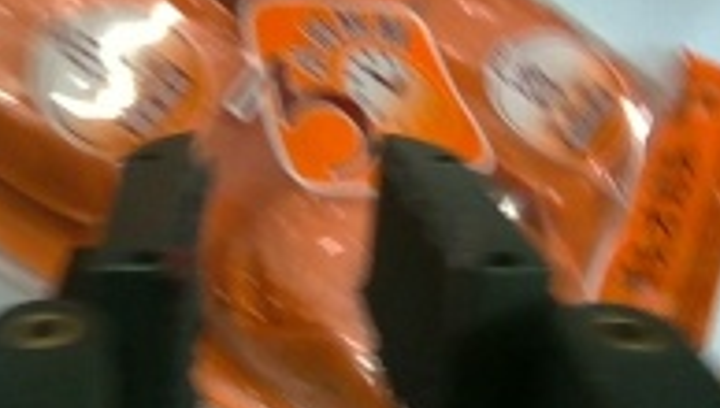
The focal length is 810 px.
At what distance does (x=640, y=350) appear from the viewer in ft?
0.242

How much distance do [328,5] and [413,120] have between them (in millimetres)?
32

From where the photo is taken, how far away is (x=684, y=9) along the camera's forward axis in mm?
280

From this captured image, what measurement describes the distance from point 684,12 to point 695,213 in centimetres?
9.4

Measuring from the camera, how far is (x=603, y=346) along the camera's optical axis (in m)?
0.074

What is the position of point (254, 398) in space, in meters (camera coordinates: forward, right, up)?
(0.156, -0.021, -0.038)

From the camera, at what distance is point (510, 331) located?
0.269ft

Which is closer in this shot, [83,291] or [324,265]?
[83,291]

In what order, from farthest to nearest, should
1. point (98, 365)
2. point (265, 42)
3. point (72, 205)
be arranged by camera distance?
point (265, 42), point (72, 205), point (98, 365)

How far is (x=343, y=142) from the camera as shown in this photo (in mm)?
168

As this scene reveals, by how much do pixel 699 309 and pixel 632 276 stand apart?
0.017m

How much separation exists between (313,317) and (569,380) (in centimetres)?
8.8

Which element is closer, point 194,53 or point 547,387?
point 547,387

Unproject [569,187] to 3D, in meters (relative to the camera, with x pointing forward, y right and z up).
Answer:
(0.196, 0.047, 0.004)

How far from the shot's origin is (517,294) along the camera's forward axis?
82mm

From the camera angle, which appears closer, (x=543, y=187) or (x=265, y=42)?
(x=265, y=42)

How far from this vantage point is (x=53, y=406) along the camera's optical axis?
5.9cm

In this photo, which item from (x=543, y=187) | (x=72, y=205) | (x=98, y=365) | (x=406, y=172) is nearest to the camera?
(x=98, y=365)

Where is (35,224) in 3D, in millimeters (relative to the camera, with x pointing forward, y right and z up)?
(147, -62, -4)

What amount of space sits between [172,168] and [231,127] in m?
0.061

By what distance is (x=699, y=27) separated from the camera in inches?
10.96

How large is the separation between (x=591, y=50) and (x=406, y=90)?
0.187 ft

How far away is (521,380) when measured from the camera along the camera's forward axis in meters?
0.083
